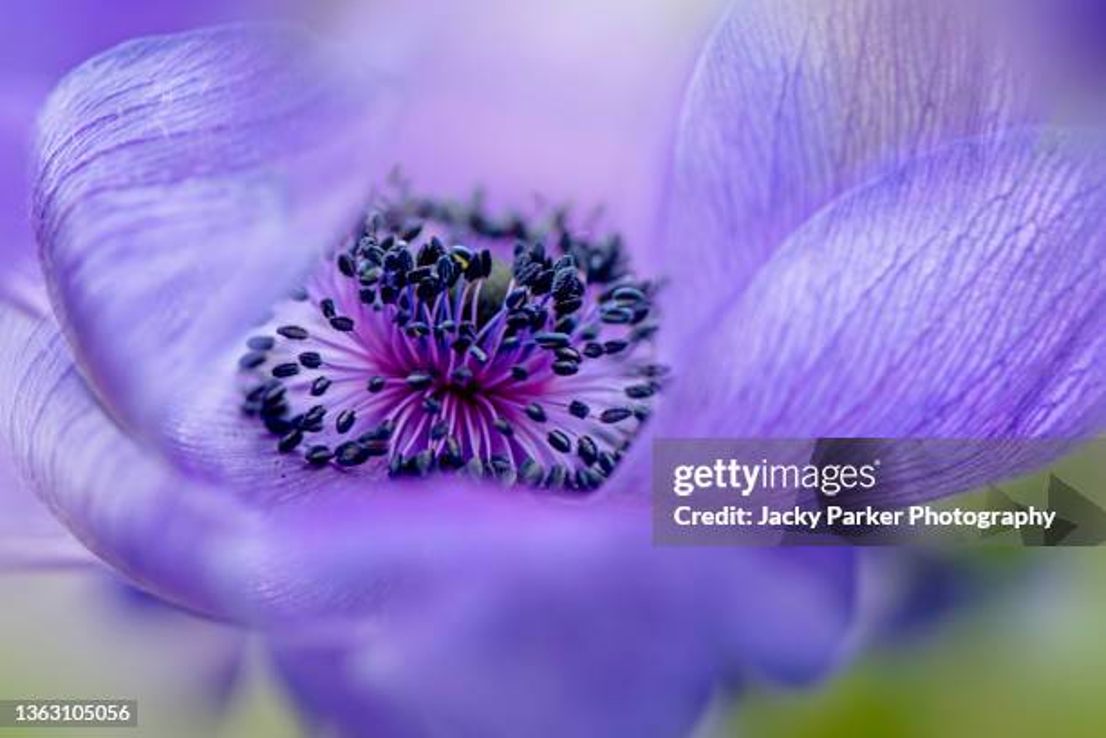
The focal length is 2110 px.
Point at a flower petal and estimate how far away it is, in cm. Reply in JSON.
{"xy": [927, 310], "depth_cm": 11.7}
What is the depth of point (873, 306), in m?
0.117
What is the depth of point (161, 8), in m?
0.127
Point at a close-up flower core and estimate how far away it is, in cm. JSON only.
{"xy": [459, 350], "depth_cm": 12.7}
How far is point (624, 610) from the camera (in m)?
0.118
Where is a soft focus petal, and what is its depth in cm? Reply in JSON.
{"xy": [190, 199], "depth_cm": 11.7}
